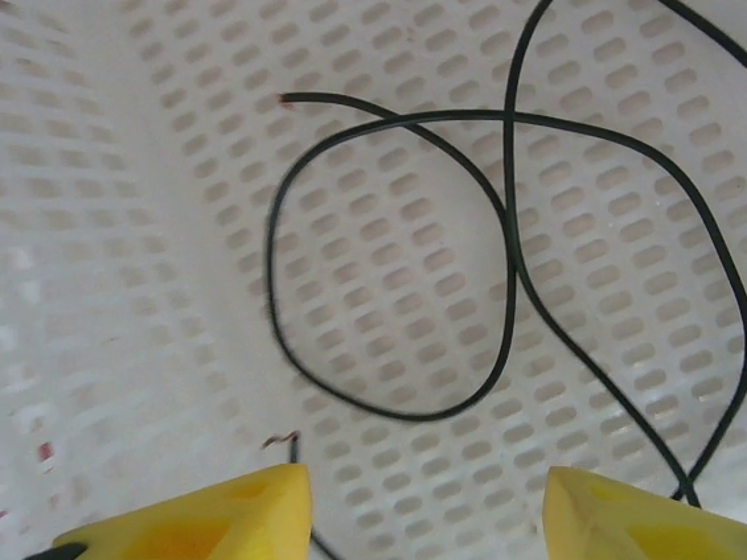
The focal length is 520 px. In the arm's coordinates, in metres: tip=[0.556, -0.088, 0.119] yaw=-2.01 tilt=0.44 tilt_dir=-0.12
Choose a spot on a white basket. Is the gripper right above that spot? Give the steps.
White basket: at (148, 140)
Going straight down, the gripper lands at: (463, 388)
Error right in the picture ≈ -0.115 m
Error up in the picture ≈ 0.089 m
Picture right, in the arm's axes = (cos(yaw), sin(yaw)) = (cos(-2.01), sin(-2.01)) = (-0.425, -0.905)
Picture up, in the arm's axes = (-sin(yaw), cos(yaw)) = (0.905, -0.425)
Move = error right * picture right + error up * picture up = -0.115 * (-0.425, -0.905) + 0.089 * (0.905, -0.425) = (0.129, 0.066) m
Goal = tip + move = (0.556, -0.088) + (0.129, 0.066) = (0.685, -0.022) m
Length of the move = sqrt(0.129^2 + 0.066^2) = 0.145 m
Lined up (within 0.02 m)? 0.145 >= 0.02, so no
